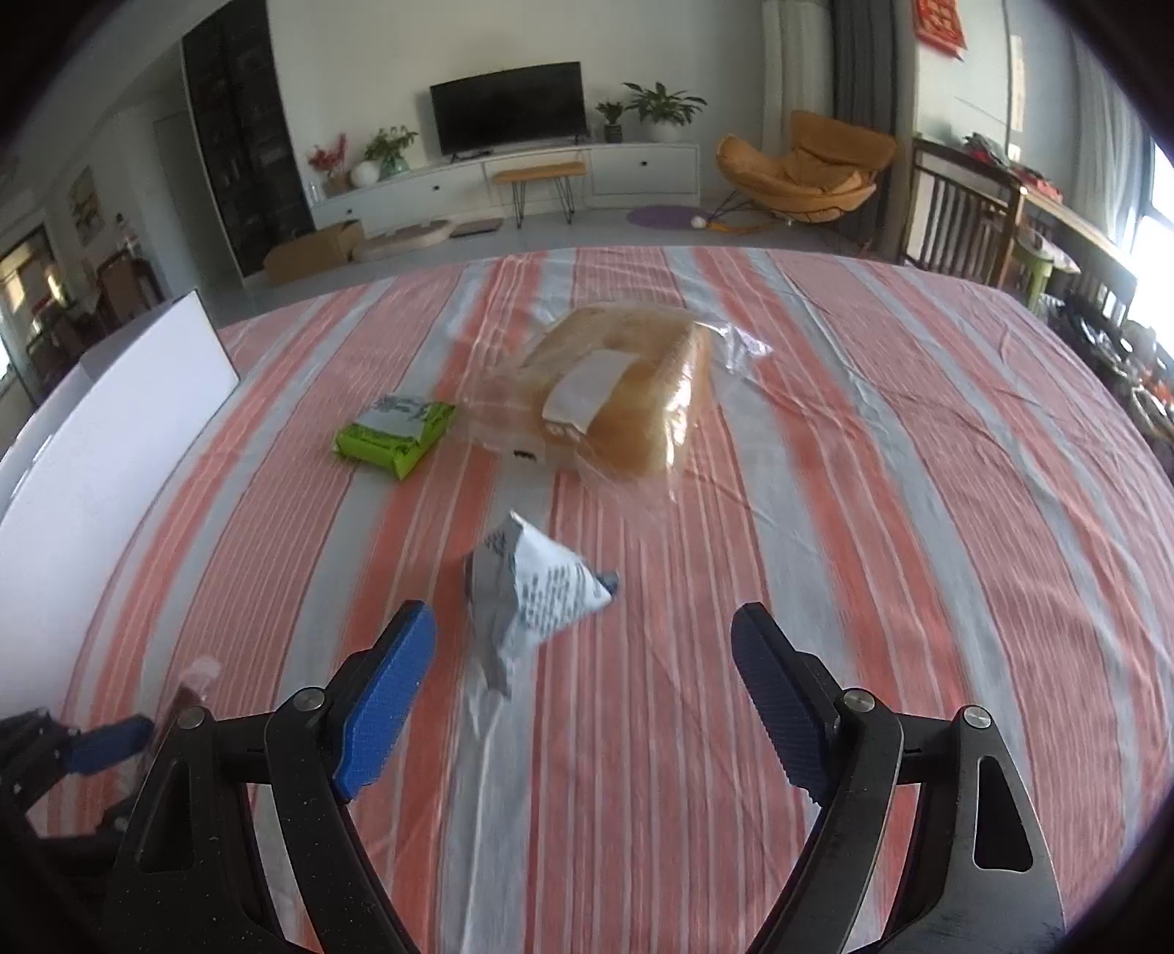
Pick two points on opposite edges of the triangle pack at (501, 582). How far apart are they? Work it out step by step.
True size ≈ 3.6 cm
Edge pixels: (472, 553), (553, 634)
Apparent size = sqrt((553 - 472)^2 + (634 - 553)^2) = 115 px
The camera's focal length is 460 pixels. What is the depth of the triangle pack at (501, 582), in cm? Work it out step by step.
Distance = focal length * true size / apparent size = 460 * 3.6 / 115 = 14.4 cm
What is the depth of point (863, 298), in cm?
31.3
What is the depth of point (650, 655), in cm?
14.5
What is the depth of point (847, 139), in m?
1.36
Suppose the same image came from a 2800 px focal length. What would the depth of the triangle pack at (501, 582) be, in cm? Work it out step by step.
Distance = focal length * true size / apparent size = 2800 * 3.6 / 115 = 87.7 cm
